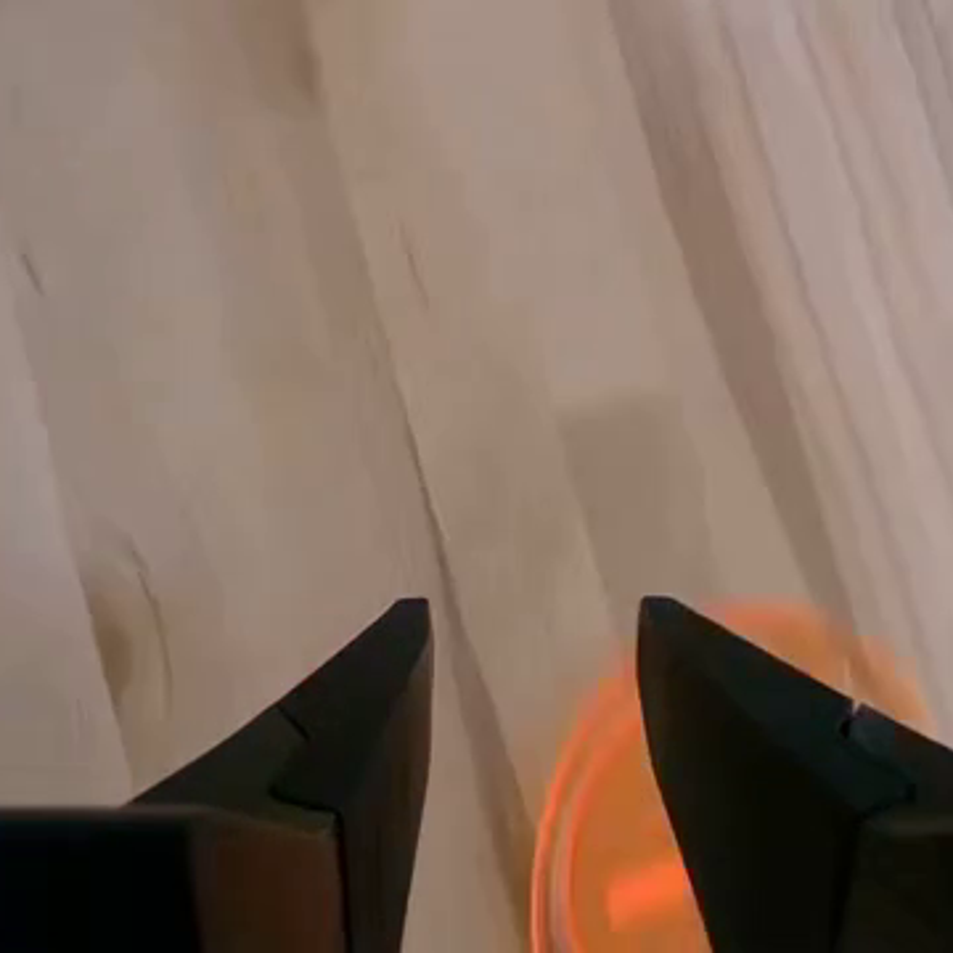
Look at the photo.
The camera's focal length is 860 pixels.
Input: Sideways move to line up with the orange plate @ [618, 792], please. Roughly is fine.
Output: right 0.03 m
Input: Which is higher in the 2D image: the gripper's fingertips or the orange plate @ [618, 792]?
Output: the gripper's fingertips
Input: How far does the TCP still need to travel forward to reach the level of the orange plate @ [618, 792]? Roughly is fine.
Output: 0.11 m
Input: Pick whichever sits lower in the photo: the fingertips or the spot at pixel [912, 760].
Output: the spot at pixel [912, 760]
